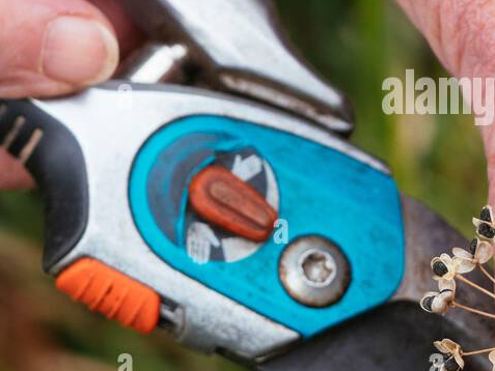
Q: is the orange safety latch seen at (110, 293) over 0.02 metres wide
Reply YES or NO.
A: NO
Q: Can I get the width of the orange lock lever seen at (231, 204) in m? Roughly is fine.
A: 0.01 metres
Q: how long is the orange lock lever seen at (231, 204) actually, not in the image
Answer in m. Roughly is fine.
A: 0.02 metres
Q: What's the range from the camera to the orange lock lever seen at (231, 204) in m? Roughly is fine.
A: 0.37 metres
